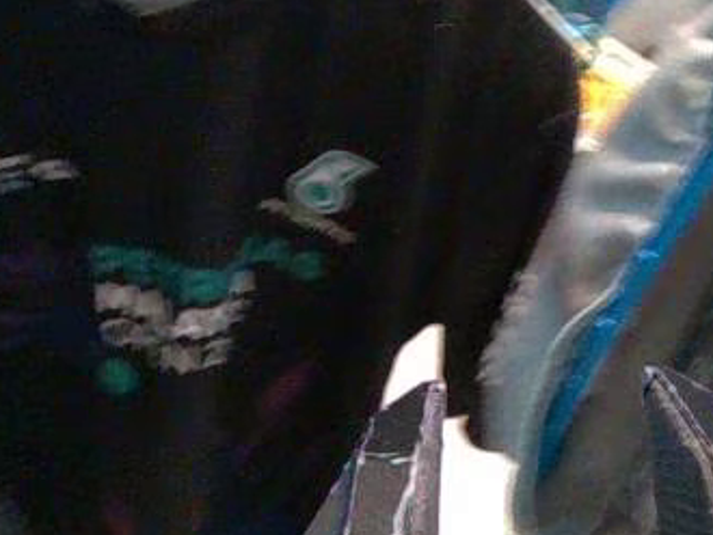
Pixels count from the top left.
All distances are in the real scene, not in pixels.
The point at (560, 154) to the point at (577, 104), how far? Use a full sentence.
Between the point at (560, 154) and the point at (577, 104), the distance is 0.027 metres.

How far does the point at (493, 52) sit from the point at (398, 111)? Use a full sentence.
The point at (398, 111) and the point at (493, 52) sit about 0.055 metres from each other.

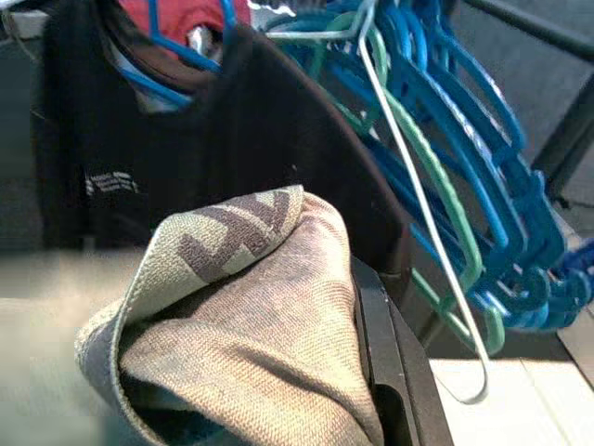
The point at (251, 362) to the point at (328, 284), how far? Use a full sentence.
Between the point at (251, 362) and the point at (328, 284), the distance is 0.022 metres.

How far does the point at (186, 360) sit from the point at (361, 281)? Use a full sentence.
The point at (361, 281) and the point at (186, 360) sit about 0.045 metres from each other.

